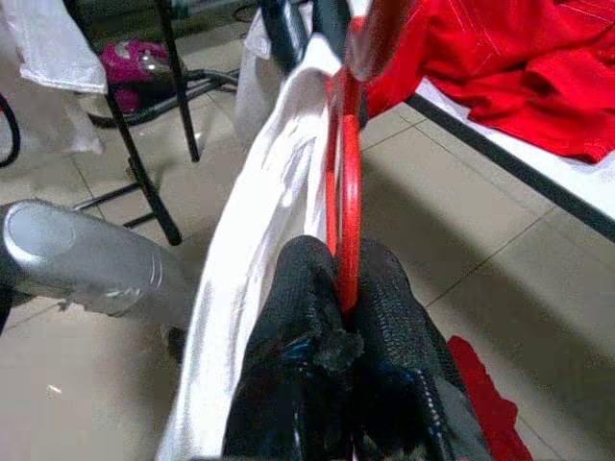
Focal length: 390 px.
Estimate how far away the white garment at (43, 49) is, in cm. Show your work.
Physical size ≈ 10.5 cm
Edges: (21, 57), (82, 36)
Size in pixels = √((82 - 21)² + (57 - 36)²) = 65 px
Distance = focal length · physical size / size in pixels = 390 · 10.5 / 65 = 63.0 cm
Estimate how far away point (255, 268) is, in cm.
12.6
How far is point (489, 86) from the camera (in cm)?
33.4
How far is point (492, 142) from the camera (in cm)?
30.6
